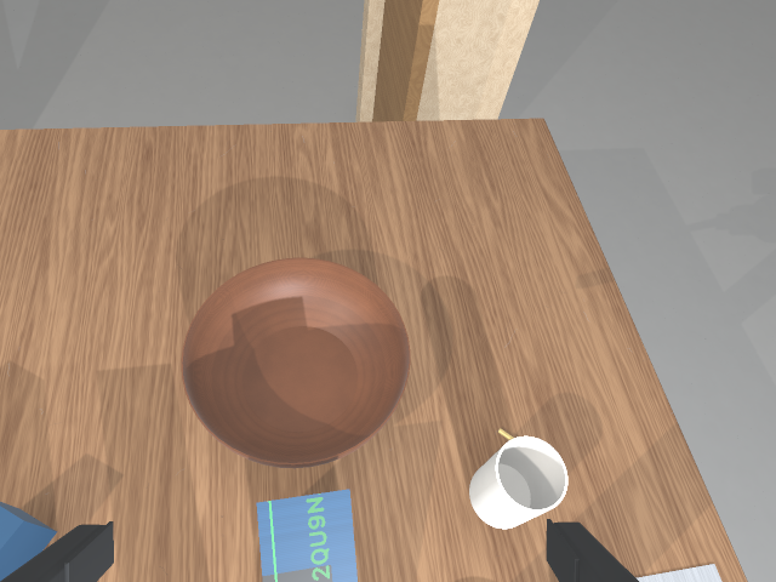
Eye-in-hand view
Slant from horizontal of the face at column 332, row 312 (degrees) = 36
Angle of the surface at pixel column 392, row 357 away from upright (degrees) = 37
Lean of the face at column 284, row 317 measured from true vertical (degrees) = 60
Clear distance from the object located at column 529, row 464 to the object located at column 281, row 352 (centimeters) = 7.6
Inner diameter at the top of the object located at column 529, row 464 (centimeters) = 4.6
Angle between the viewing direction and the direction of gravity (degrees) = 32
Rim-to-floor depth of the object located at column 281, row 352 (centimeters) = 5.2
